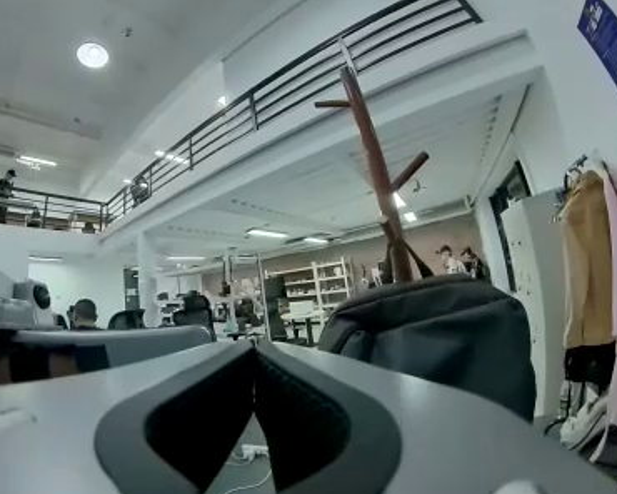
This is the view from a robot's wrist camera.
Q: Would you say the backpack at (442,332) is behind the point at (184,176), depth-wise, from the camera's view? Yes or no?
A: No.
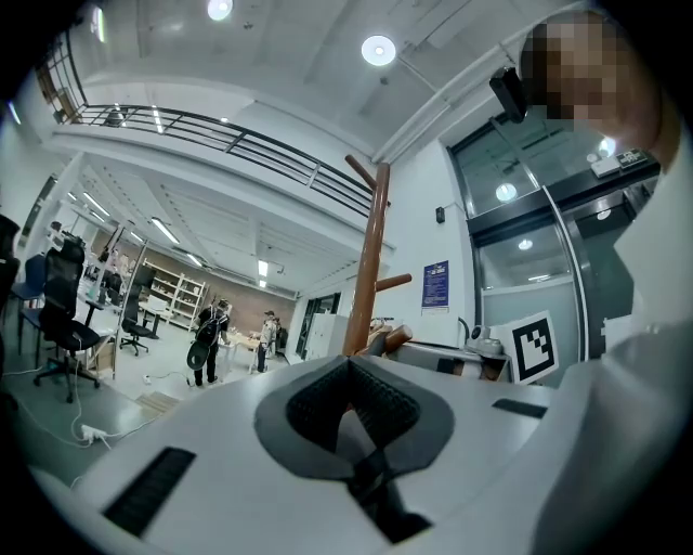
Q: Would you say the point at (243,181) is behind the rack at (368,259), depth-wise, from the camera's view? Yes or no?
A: Yes.
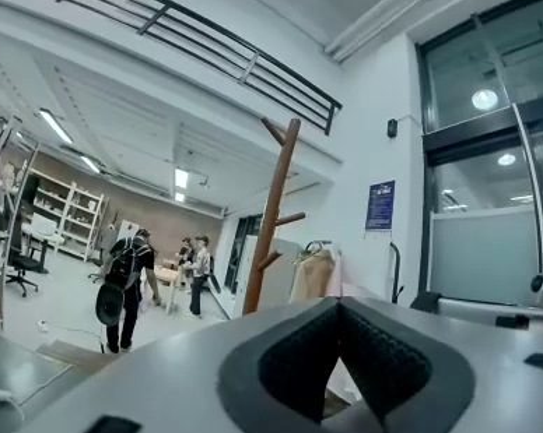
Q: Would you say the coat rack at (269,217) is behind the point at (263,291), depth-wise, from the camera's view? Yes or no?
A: No.
